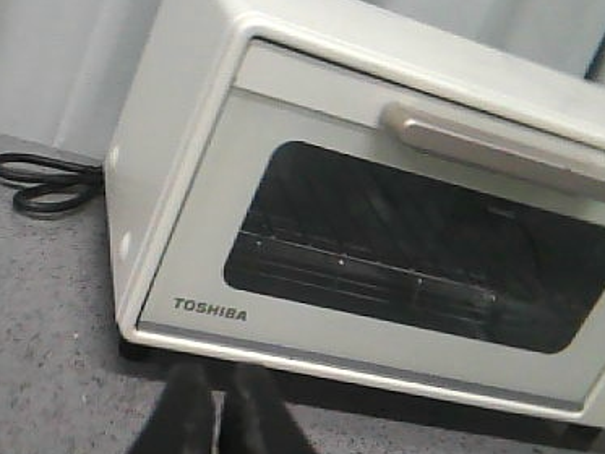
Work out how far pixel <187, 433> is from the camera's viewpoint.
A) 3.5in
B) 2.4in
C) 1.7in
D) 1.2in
A
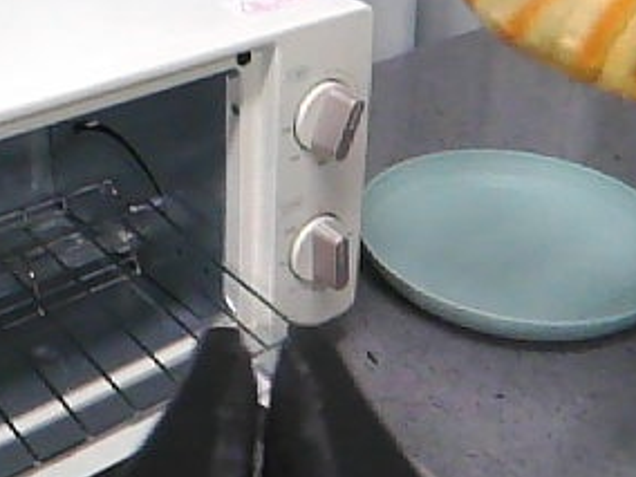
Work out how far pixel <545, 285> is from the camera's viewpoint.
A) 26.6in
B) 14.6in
A
